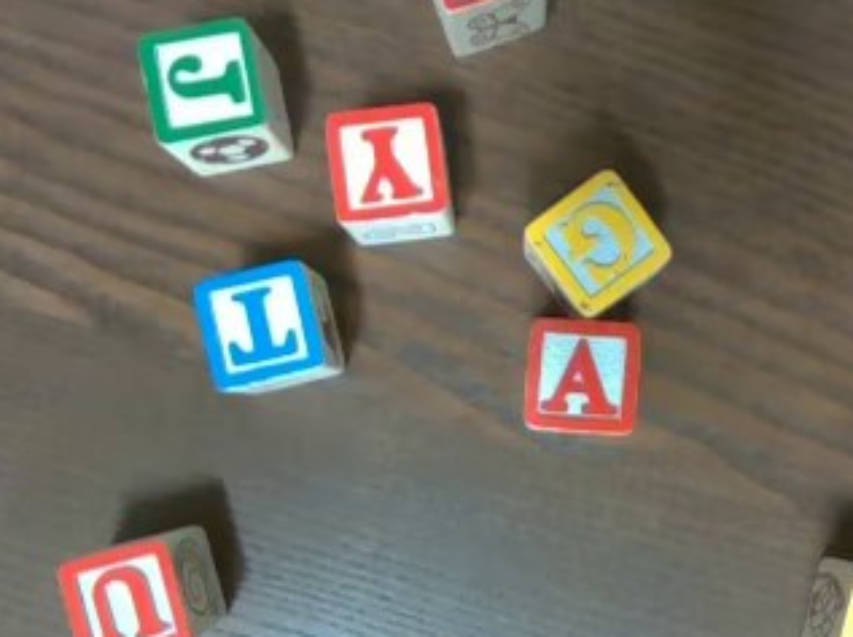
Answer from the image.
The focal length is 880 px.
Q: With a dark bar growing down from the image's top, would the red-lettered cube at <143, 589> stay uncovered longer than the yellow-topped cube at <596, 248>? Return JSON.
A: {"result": "yes"}
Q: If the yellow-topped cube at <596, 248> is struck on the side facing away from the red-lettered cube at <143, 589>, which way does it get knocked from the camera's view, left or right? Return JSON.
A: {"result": "left"}
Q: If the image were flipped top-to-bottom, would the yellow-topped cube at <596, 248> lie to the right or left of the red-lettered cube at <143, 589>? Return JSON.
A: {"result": "right"}
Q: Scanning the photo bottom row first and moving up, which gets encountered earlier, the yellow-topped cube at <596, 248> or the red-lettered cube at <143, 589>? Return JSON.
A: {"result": "the red-lettered cube"}
